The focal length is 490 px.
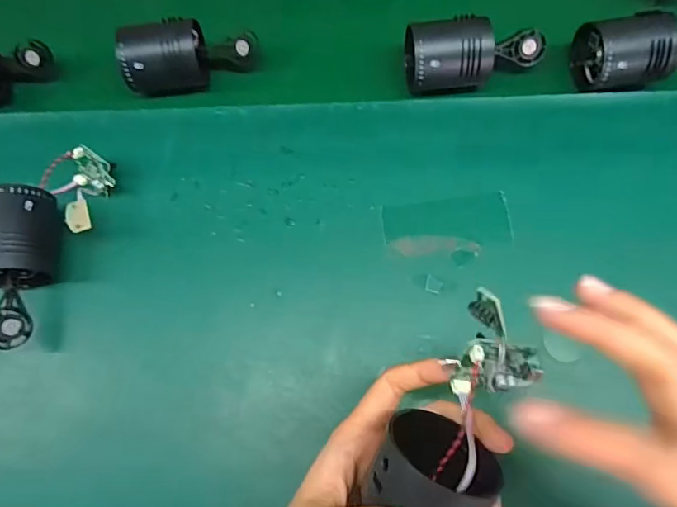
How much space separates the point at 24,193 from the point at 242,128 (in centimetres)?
17.6

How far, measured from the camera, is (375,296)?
0.374m

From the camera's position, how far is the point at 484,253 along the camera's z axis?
383 mm

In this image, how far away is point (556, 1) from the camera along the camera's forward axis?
3.263 feet

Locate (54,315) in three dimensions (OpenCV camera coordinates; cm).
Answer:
(-22.7, 4.9, 39.2)

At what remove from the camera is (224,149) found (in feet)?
1.390

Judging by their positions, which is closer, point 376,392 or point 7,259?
point 376,392

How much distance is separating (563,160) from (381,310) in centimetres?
20.2

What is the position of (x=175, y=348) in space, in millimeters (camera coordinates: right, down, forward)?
(-125, 72, 376)

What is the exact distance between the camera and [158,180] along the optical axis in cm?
41.2

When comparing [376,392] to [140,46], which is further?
[140,46]

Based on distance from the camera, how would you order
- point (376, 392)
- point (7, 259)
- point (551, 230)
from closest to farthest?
point (376, 392), point (7, 259), point (551, 230)

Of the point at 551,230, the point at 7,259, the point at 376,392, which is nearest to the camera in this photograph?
the point at 376,392

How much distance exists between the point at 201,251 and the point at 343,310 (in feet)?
0.409

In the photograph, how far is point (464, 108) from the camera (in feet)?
1.411

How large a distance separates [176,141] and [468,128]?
0.844 feet

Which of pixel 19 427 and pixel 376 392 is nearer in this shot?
pixel 376 392

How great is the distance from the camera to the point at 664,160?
407mm

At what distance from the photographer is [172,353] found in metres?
0.375

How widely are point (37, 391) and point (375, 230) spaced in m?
0.284

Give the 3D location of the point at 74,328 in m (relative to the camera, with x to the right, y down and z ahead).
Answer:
(-0.209, 0.059, 0.387)

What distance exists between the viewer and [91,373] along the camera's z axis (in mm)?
373

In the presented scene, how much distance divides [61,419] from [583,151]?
1.509 feet
